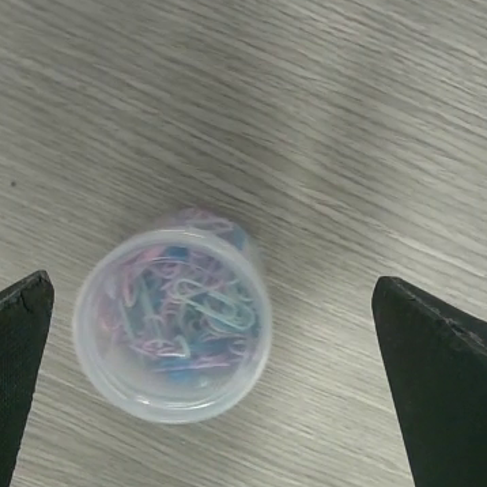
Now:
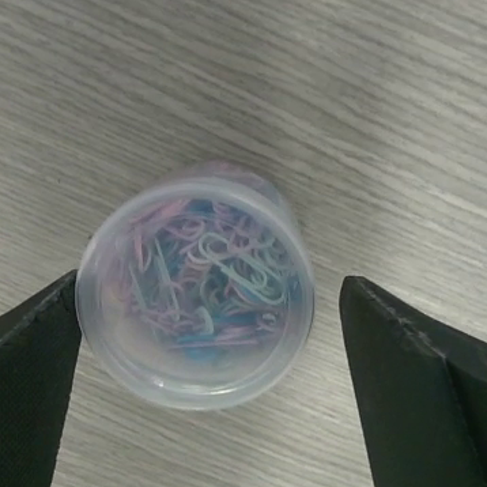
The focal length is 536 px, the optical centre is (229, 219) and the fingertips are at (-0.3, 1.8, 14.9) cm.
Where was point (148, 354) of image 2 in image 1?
[136, 376]
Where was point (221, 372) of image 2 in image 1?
[197, 390]
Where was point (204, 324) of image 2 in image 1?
[182, 350]
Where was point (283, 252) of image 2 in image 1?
[247, 289]
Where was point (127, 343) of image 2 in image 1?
[117, 367]
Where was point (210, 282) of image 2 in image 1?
[187, 313]
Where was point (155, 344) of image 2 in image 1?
[142, 368]
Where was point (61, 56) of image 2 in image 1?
[76, 115]
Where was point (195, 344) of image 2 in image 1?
[176, 368]
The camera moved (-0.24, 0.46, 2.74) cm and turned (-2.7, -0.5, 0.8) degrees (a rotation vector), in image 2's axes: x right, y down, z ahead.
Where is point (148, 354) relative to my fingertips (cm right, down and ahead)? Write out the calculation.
Same point in image 1: (136, 376)
Lens distortion: small
Corrected for the turn = (136, 376) rotated by (2.7, 0.5, -0.8) degrees = (144, 350)
Disparity in x = 144 − 148 = -4 px, too small to triangulate
Depth ≈ 14.0 cm
Right of the camera = (x − centre x) × depth / focal length = (148 − 229) × 14.0 / 536 = -2.1 cm
Down from the camera = (y − centre y) × depth / focal length = (354 − 219) × 14.0 / 536 = 3.5 cm
Offset = (right, down, depth) − fingertips = (-2.1, 3.5, 14.0) − (-0.3, 1.8, 14.9) = (-1.8, 1.7, -0.9) cm
Would closing now pinch that exact spot? yes
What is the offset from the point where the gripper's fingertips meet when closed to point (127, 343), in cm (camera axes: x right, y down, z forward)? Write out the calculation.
Same point in image 1: (117, 367)
Lens distortion: small
Corrected for the turn = (117, 367) rotated by (2.7, 0.5, -0.8) degrees = (125, 341)
Disparity in x = 125 − 127 = -2 px, too small to triangulate
Depth ≈ 14.0 cm
Right of the camera = (x − centre x) × depth / focal length = (127 − 229) × 14.0 / 536 = -2.7 cm
Down from the camera = (y − centre y) × depth / focal length = (343 − 219) × 14.0 / 536 = 3.2 cm
Offset = (right, down, depth) − fingertips = (-2.7, 3.2, 14.0) − (-0.3, 1.8, 14.9) = (-2.4, 1.4, -0.9) cm
Would closing now pinch that exact spot? maybe
